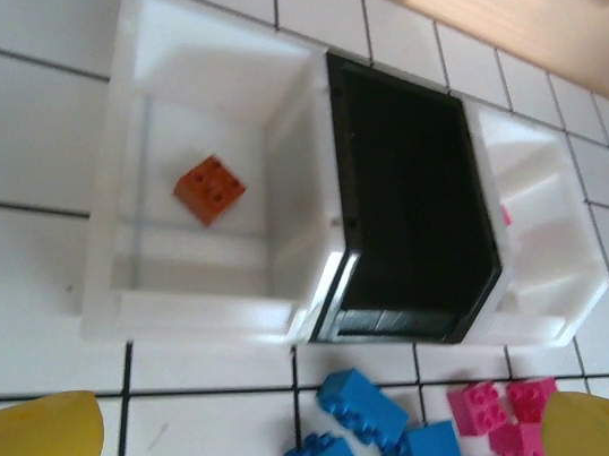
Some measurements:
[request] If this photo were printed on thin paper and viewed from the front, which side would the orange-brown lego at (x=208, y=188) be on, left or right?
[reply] left
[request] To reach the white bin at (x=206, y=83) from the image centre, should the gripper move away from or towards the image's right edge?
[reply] away from
